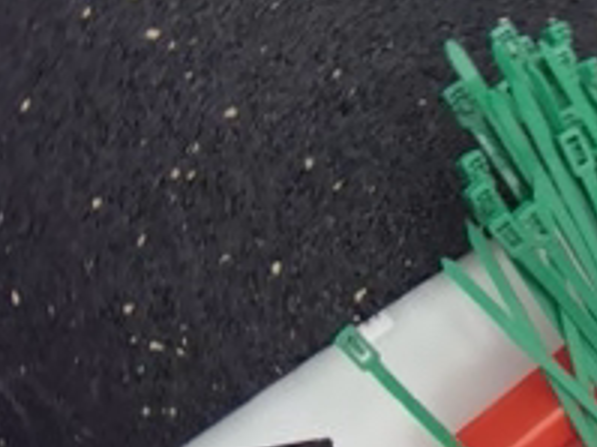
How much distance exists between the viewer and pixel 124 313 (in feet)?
0.987

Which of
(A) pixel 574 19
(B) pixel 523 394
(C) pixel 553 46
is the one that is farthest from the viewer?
(A) pixel 574 19

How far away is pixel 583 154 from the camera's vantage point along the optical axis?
0.200m

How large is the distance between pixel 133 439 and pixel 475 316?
166mm

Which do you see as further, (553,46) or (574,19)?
(574,19)

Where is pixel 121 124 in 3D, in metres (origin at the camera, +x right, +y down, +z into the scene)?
(-0.085, -0.046, 0.312)

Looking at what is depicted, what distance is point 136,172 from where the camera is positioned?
0.308m

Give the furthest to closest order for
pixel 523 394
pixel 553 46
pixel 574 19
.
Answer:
pixel 574 19, pixel 523 394, pixel 553 46

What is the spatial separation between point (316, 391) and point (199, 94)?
14.3 cm

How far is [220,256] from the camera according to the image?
0.980ft

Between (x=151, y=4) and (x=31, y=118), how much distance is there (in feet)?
0.258

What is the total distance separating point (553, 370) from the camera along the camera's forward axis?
0.695 ft

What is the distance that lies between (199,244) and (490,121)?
14.7cm

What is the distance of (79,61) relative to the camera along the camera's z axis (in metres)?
0.319

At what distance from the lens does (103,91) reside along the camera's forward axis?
12.41 inches

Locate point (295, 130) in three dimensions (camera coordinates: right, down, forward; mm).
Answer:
(-2, -41, 302)

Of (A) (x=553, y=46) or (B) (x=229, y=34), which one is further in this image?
(B) (x=229, y=34)

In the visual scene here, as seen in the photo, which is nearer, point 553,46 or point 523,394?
point 553,46

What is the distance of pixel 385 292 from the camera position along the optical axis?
0.288 m

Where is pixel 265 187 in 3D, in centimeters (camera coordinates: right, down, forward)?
(-1.5, -1.6, 30.0)

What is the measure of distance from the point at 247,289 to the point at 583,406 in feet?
0.487

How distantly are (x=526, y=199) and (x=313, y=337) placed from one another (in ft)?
0.385

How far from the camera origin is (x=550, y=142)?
0.661ft
